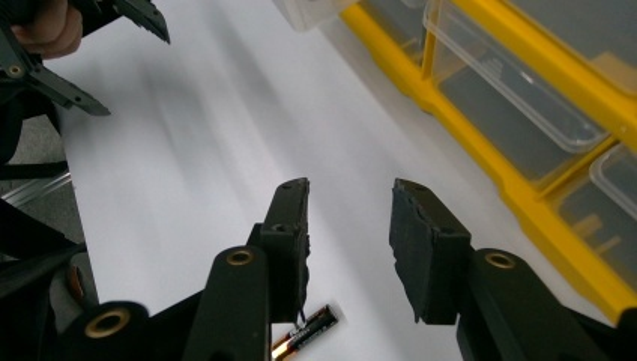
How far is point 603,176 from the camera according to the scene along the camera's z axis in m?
0.140

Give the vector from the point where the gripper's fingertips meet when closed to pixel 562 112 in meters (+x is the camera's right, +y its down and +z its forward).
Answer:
(0.103, -0.040, 0.035)

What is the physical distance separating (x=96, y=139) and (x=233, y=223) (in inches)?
7.46

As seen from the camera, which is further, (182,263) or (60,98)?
(182,263)

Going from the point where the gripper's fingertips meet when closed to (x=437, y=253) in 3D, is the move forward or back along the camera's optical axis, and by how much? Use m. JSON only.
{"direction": "back", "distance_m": 0.040}

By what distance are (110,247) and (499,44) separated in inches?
12.77

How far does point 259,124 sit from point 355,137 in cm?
9.2

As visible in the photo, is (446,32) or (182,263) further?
(182,263)

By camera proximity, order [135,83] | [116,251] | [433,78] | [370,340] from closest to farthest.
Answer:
[370,340] → [433,78] → [116,251] → [135,83]

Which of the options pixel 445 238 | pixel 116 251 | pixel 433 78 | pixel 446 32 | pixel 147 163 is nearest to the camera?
pixel 445 238

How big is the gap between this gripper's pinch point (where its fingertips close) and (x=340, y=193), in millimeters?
150

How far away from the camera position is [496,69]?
0.546 ft

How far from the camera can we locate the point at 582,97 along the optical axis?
13.6 centimetres

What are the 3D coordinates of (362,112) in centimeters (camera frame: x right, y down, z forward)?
(4.0, -6.1, 28.6)

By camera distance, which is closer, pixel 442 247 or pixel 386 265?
pixel 442 247

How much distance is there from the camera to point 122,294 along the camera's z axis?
26.5 centimetres

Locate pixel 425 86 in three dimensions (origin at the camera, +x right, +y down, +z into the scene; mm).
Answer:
(84, -74, 253)

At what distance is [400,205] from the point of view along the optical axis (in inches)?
3.73

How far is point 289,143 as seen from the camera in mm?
289

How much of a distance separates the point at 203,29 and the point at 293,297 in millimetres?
376

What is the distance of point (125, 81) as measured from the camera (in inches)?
14.18

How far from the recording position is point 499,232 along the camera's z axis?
22.7 centimetres

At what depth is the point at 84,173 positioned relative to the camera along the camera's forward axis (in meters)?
0.321

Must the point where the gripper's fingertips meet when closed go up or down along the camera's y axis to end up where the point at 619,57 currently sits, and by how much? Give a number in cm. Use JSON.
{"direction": "up", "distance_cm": 5.5}

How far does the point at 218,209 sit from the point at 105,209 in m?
0.114

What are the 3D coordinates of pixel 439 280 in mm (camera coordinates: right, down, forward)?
(28, 23, 74)
